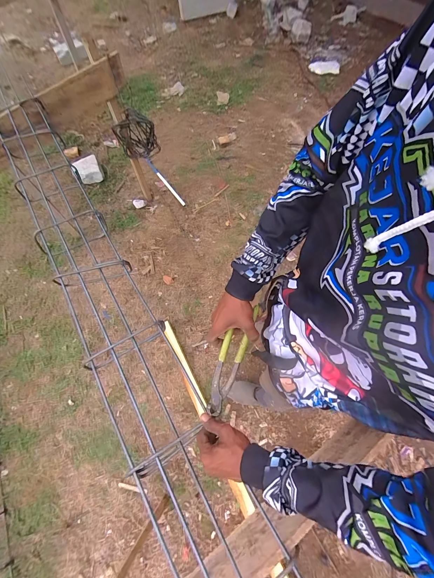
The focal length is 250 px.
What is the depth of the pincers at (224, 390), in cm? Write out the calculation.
Endpoints: (256, 305), (215, 416)
Actual size ≈ 23.2 cm
Apparent size = √((256 − 215)² + (416 − 305)²) = 118 px
Distance = focal length × actual size ÷ apparent size = 250 × 23.2 ÷ 118 = 49.2 cm
